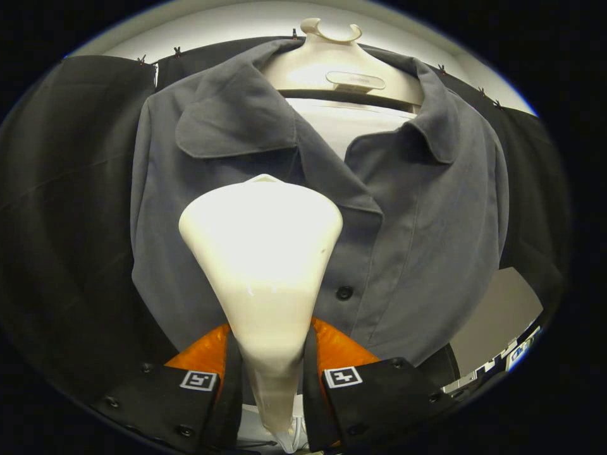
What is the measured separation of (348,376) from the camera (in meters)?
0.061

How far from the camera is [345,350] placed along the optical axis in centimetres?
8.8

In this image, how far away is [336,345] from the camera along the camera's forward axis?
0.310 ft

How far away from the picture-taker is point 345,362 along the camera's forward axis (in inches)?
3.04

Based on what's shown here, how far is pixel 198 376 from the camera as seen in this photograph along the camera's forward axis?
0.053 m

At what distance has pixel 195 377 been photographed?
51 mm

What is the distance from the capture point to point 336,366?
7.4 cm

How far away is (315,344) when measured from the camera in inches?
3.77

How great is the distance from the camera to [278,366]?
94 mm
